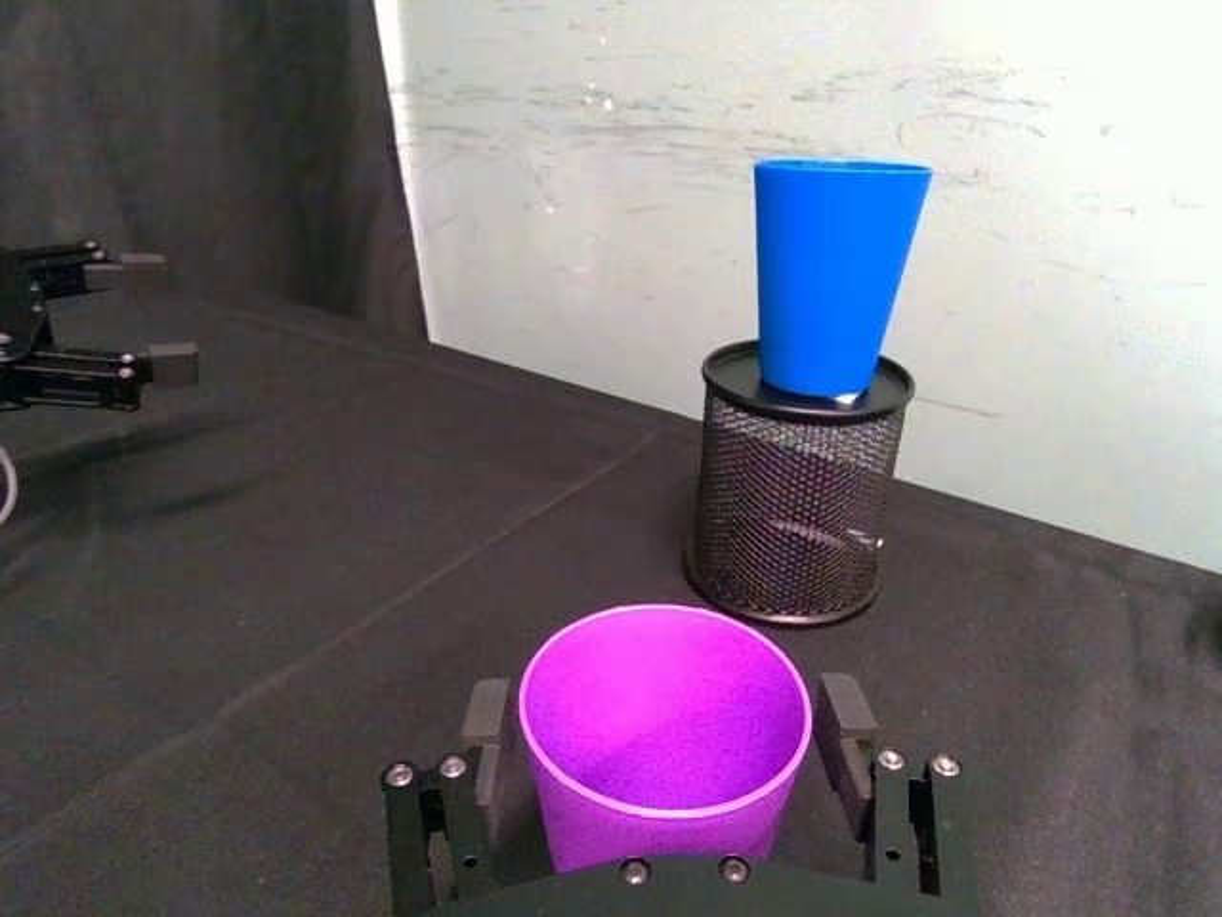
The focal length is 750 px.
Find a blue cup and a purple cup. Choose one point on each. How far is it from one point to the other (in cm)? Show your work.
Blue cup: at (833, 220), depth ~ 25.4 cm
Purple cup: at (663, 715), depth ~ 17.3 cm
Difference in the image plane ~ 15.4 cm
Depth difference = 25.4 - 17.3 = 8.1 cm
Total distance = sqrt(difference in the image plane**2 + depth difference**2) = sqrt(15.4**2 + 8.1**2) = 17.4 cm
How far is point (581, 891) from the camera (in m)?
0.103
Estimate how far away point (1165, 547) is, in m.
0.600
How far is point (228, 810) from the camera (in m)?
0.229
